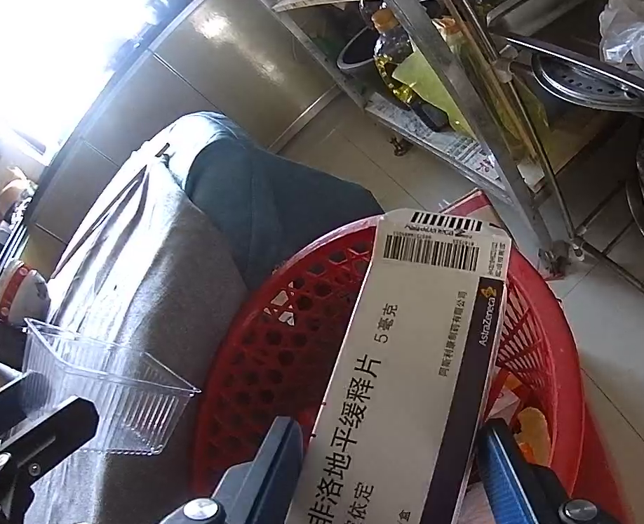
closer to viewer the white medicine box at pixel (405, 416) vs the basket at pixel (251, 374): white medicine box
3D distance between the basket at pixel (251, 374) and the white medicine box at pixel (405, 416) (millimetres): 196
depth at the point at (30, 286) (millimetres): 684
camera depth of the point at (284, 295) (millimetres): 297
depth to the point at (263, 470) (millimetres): 94
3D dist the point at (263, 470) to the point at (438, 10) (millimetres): 696
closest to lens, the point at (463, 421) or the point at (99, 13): point at (463, 421)
